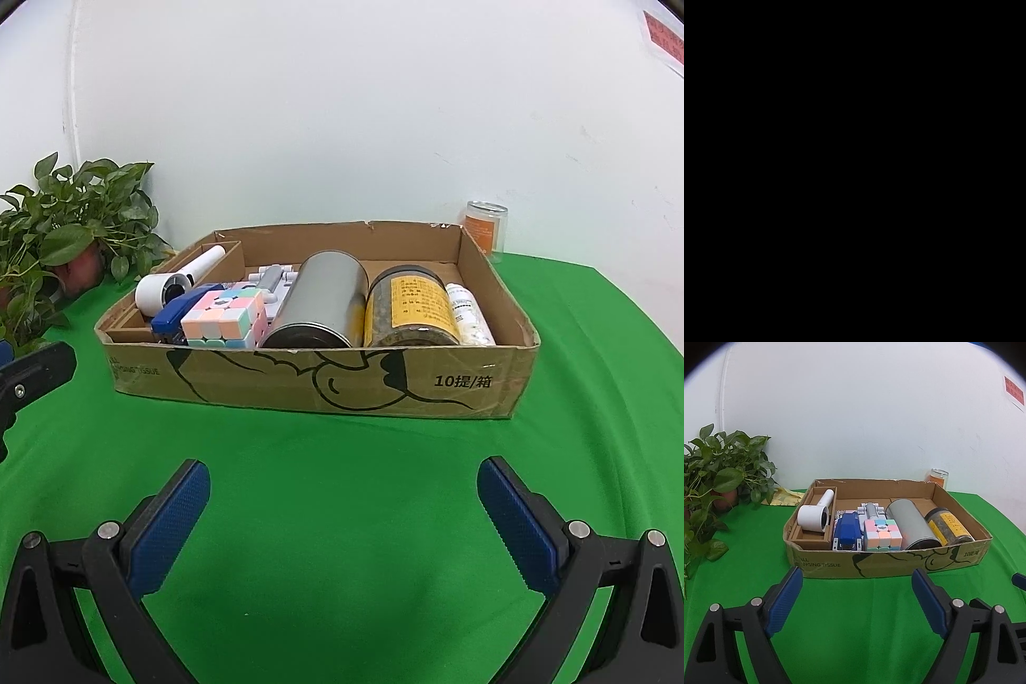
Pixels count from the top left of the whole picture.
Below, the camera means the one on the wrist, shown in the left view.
From where the picture was taken, the metal canister at 323,300 is about 12.0 inches away.
The extra depth of the small white bottle at 469,313 over pixel 372,559 is 4.5 inches.
The distance from the camera to the cardboard box at 321,382 comes out to 10.9 inches.
From the viewpoint of this photo, the yellow-labelled jar at 413,308 is 10.8 inches away.
Pixel 422,381 lies at roughly 10.4 inches from the camera.
In this image, the depth of pixel 312,101 is roughly 21.3 inches.
The 3D distance between the metal canister at 323,300 and pixel 415,231 comes to 12.9 inches.
As for pixel 73,457 and pixel 415,231, the farther away is pixel 415,231.
